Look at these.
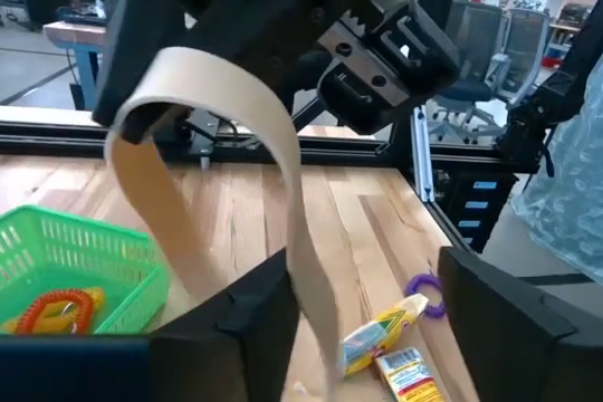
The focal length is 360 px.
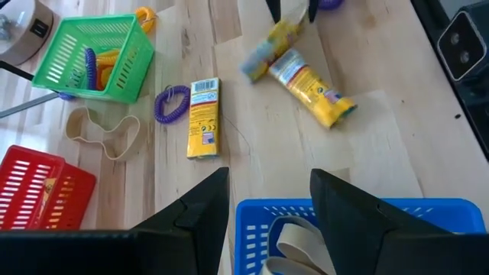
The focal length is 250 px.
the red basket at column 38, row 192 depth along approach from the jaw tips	8 inches
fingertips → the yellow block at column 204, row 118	7 inches
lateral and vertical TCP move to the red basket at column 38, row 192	Left: 12 inches, then down: 5 inches
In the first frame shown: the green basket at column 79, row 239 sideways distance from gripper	Left: 9 inches
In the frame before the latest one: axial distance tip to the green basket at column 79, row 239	7 inches
